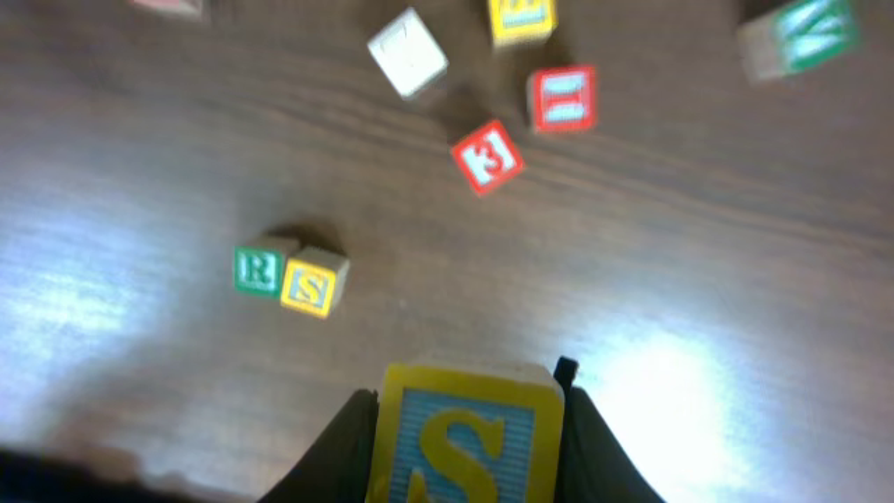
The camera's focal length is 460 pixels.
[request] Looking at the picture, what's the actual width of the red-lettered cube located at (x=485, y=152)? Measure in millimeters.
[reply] Approx. 30 mm.
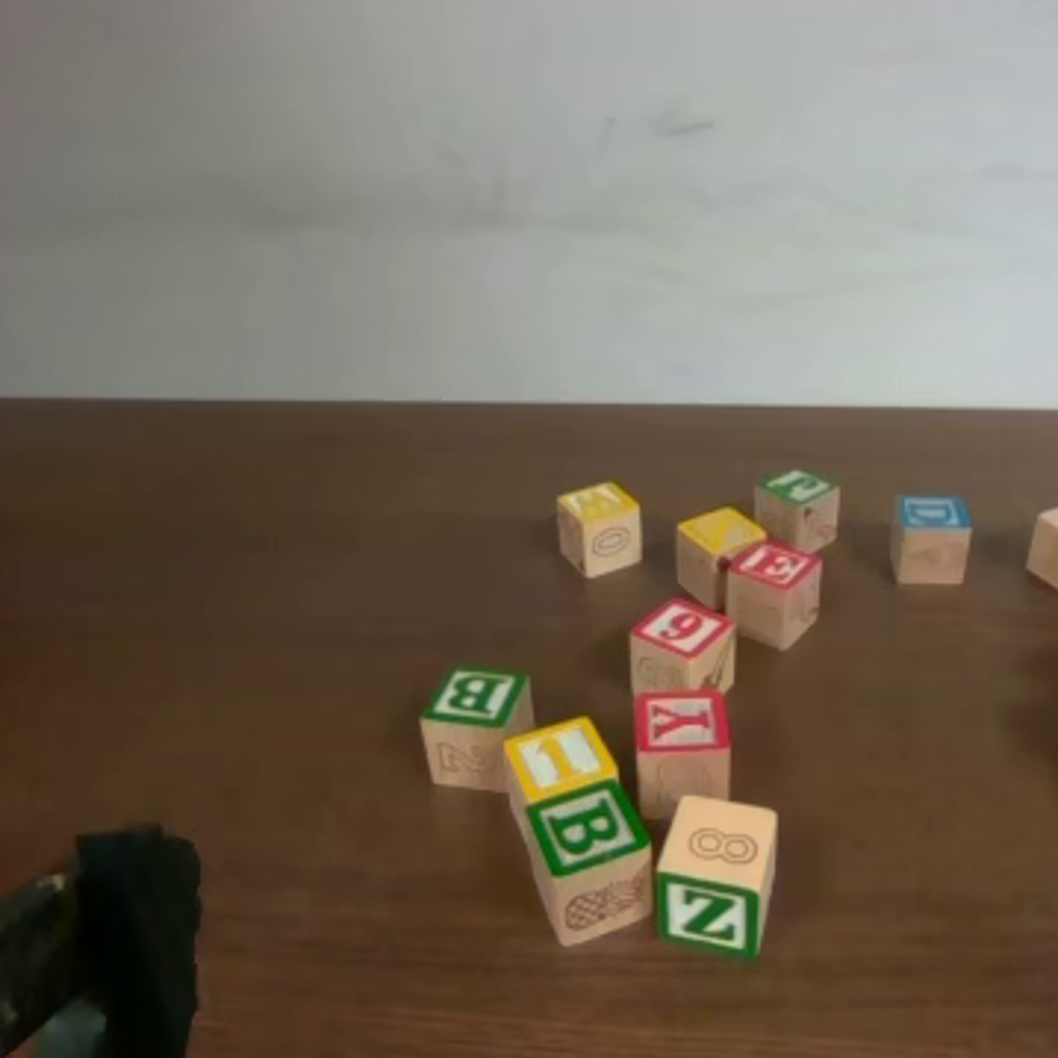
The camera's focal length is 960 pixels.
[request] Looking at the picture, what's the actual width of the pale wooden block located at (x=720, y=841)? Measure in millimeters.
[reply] Approx. 31 mm.
